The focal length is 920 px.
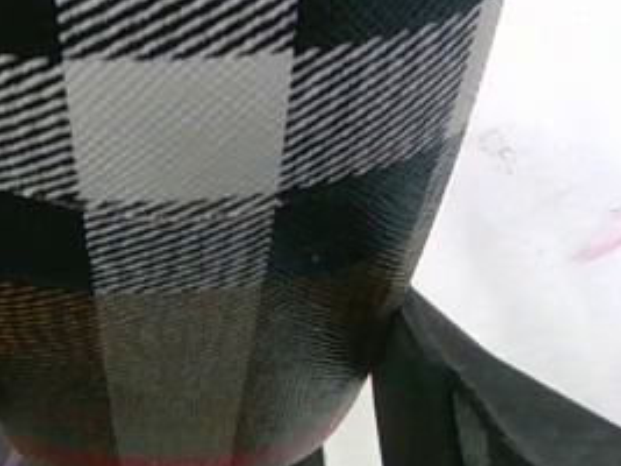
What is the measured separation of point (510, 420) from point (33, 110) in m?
0.05

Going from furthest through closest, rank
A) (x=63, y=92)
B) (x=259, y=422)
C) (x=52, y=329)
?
1. (x=259, y=422)
2. (x=52, y=329)
3. (x=63, y=92)

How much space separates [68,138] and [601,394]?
11.45 inches

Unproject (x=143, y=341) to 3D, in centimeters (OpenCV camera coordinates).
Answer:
(-2.0, 1.3, 10.7)

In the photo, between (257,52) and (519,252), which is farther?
(519,252)

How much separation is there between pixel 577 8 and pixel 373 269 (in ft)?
1.17

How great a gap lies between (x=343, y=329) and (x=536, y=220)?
0.28 meters

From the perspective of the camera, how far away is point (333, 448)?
379mm

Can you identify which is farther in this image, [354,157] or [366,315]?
[366,315]

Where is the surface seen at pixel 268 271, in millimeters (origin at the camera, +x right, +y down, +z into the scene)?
(-5, 4, 100)

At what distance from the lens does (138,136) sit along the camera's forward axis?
8.2 cm

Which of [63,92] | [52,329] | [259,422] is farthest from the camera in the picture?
[259,422]

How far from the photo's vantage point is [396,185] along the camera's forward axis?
98mm

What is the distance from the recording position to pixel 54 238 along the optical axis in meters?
0.09

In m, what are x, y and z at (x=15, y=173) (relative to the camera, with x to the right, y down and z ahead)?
(-0.028, -0.006, 0.084)

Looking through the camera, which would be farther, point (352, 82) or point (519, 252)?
point (519, 252)

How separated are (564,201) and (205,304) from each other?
0.993 feet

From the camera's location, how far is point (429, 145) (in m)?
0.10

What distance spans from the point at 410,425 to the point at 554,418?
38 mm

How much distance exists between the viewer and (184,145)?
0.08m

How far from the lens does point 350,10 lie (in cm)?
7.8

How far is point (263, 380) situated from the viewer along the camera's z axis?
0.391 feet

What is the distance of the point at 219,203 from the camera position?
0.09 meters
